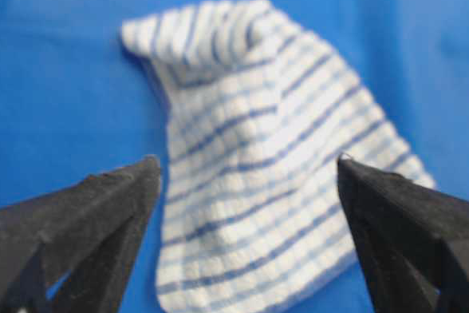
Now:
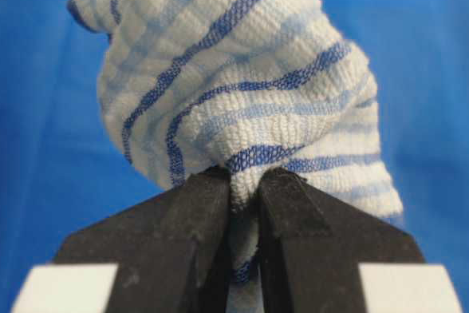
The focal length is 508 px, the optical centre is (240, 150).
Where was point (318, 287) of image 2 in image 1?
on the gripper
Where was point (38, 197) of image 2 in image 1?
out of view
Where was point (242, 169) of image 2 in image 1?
moved
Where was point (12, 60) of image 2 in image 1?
out of view
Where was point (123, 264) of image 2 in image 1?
on the gripper
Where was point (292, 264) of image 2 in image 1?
on the gripper
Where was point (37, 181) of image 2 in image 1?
out of view
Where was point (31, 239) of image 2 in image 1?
out of view
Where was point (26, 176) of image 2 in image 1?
out of view
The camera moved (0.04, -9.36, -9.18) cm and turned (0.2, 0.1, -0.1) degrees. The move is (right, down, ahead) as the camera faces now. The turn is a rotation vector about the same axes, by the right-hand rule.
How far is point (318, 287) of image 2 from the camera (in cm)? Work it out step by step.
Same point in image 1: it moves with the camera, so can't triangulate
Estimated depth ≈ 7.9 cm
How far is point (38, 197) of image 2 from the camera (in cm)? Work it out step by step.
Same point in image 1: out of view, so can't triangulate
Estimated depth ≈ 43.5 cm
